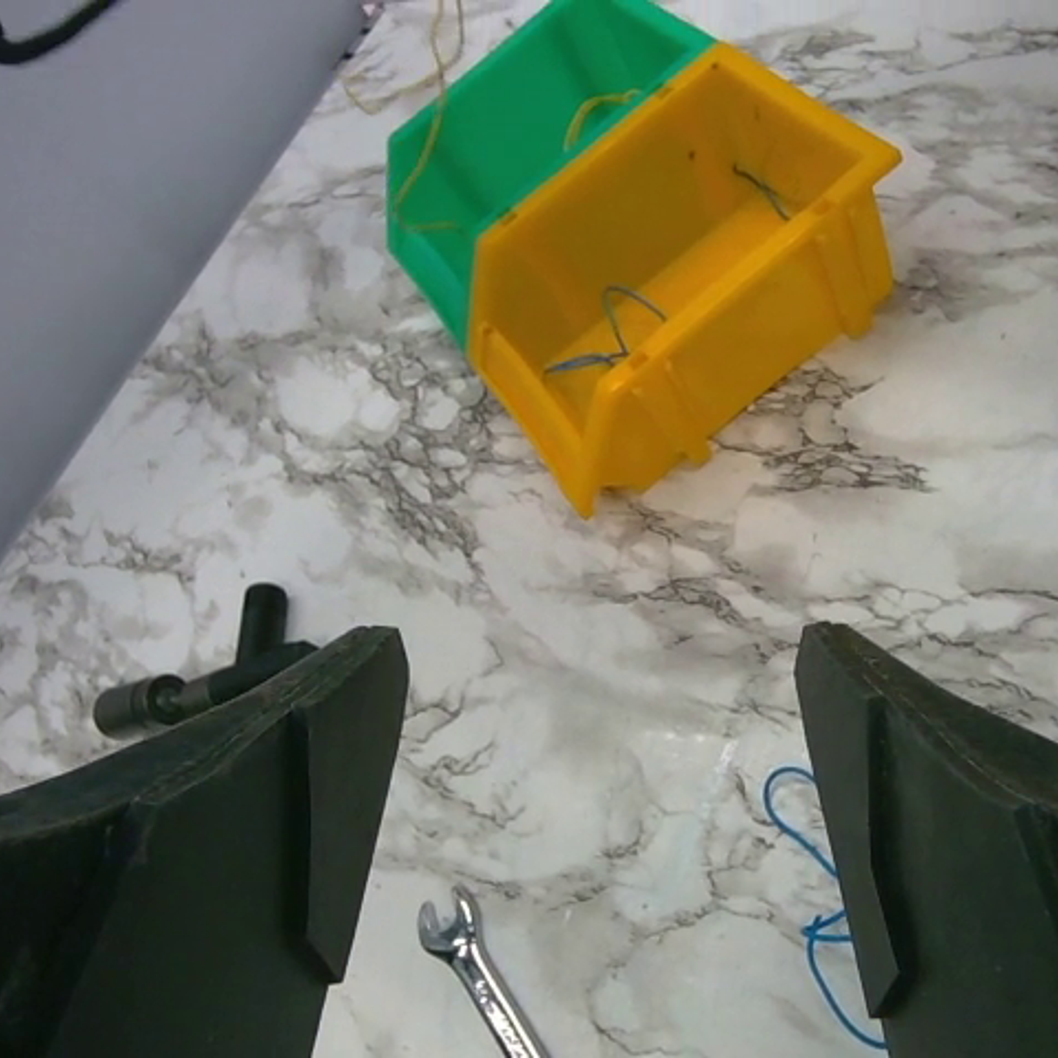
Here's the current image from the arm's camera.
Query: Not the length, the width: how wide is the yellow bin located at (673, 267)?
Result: 13.0 cm
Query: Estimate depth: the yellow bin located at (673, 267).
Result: 43.3 cm
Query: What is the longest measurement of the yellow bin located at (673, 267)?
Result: 18.6 cm
